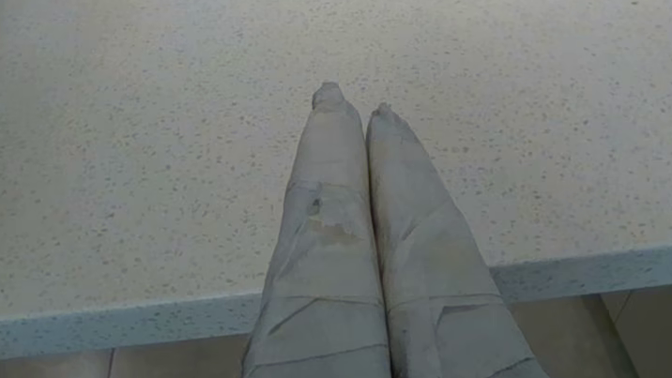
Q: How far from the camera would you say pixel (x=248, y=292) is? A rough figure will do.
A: Roughly 32 cm
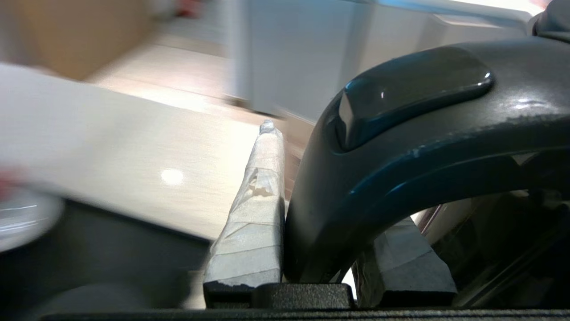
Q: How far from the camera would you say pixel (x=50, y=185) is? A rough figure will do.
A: Roughly 36 cm
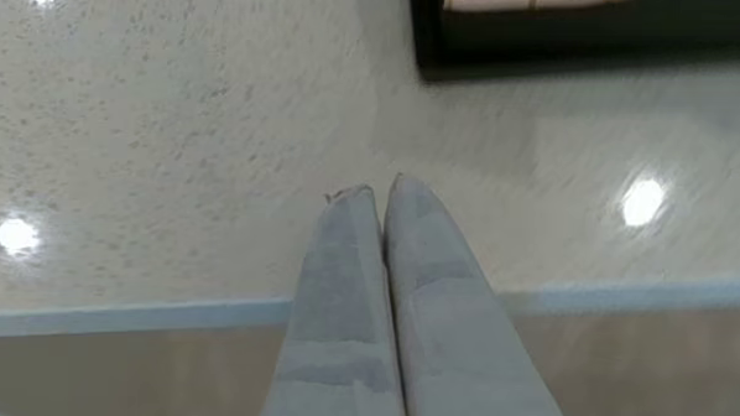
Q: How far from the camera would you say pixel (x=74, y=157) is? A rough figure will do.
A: Roughly 39 cm
